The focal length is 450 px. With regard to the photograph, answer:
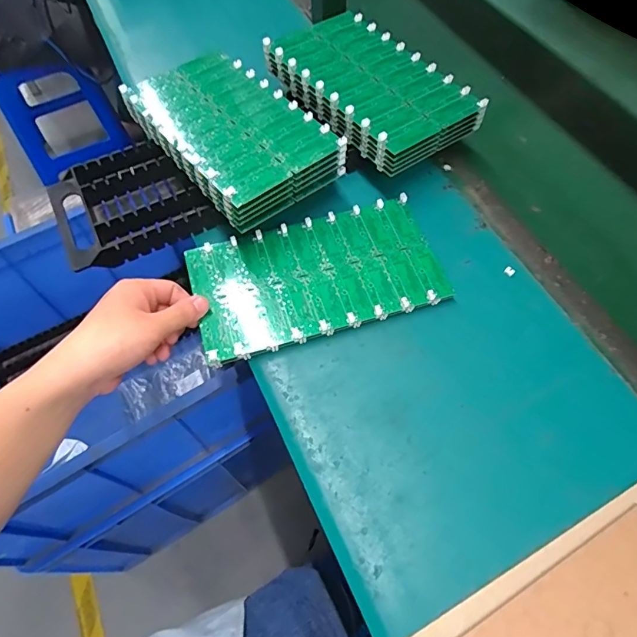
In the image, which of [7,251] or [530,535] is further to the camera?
[7,251]

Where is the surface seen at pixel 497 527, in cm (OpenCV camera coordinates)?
(14.1, 16.6, 35.4)

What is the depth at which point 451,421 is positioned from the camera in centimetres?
39.8

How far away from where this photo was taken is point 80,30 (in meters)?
1.142

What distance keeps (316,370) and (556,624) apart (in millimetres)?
265

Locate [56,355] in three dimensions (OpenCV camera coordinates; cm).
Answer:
(-21.8, 3.1, 37.6)

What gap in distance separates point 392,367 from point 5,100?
147.0cm

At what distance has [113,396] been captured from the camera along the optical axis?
80.8 cm

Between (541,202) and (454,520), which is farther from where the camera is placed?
(541,202)

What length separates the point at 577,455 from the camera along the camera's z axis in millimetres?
378

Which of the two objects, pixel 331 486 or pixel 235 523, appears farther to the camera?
pixel 235 523

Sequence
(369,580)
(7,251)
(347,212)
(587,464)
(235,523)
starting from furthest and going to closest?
1. (235,523)
2. (7,251)
3. (347,212)
4. (587,464)
5. (369,580)

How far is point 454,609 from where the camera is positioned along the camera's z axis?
0.328 metres

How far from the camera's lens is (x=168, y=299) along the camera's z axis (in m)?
0.444

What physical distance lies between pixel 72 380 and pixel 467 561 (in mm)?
345

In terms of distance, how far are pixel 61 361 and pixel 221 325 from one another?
0.453 ft

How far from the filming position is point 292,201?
47.8cm

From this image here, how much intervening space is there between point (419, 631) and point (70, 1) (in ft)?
4.553

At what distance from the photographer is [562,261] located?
48.3 cm

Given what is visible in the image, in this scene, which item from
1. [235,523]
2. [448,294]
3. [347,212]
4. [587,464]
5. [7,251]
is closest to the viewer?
[587,464]

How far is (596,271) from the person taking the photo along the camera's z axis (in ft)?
1.570

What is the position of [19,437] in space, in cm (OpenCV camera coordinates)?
(-23.6, 9.4, 35.5)

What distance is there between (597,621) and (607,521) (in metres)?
0.072
